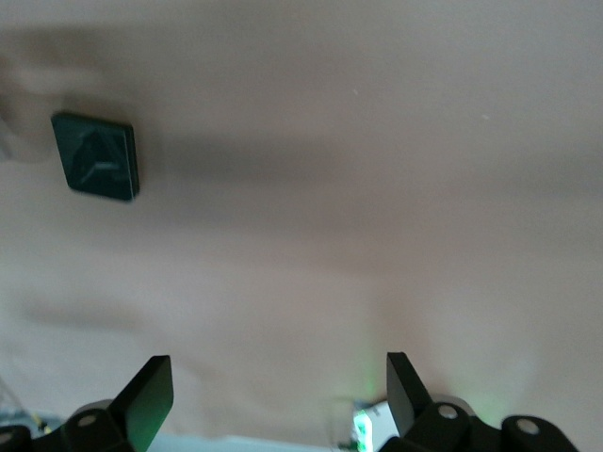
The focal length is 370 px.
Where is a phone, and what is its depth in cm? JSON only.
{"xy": [96, 157], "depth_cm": 35.4}
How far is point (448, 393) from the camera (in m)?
0.540
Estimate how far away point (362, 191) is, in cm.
35.9
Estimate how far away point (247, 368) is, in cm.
56.9
